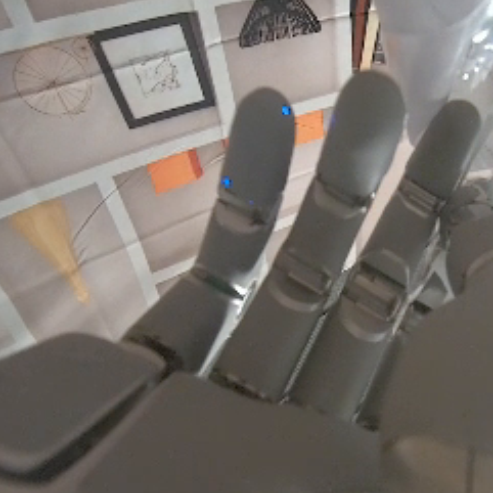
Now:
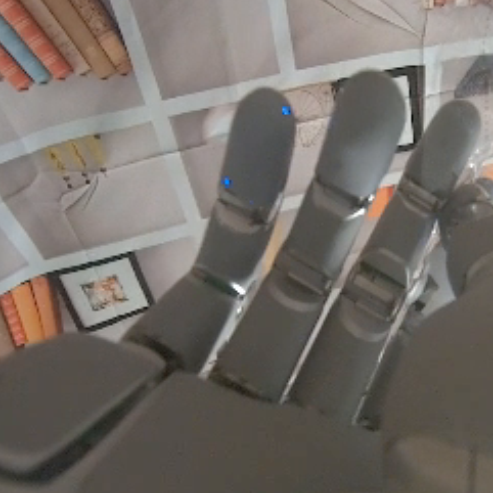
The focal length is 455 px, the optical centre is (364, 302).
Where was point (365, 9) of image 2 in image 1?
out of view
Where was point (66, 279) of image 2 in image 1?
out of view
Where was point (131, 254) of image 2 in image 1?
out of view
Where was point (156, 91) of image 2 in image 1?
out of view
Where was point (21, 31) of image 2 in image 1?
out of view
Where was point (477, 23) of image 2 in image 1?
out of view
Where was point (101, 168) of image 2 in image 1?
out of view
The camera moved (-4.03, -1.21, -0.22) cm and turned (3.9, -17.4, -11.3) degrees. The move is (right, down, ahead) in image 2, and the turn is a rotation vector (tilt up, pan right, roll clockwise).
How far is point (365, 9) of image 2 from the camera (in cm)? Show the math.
Match in image 1: out of view, so can't triangulate
Depth ≈ 50.1 cm
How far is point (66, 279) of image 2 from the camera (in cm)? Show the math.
Match in image 1: out of view, so can't triangulate
Depth ≈ 59.1 cm
